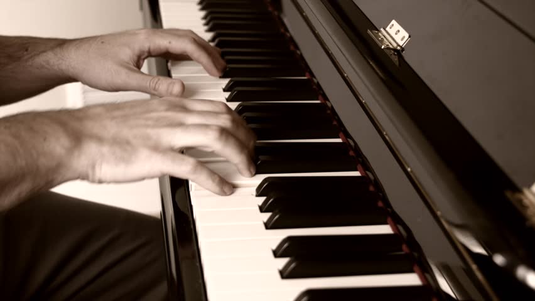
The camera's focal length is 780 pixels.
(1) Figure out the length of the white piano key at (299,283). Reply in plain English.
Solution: close to 5.7 inches
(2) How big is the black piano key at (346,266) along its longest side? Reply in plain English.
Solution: Around 3.6 inches, longest side.
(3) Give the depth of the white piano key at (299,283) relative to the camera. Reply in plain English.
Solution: The white piano key at (299,283) sits about 20.9 inches away.
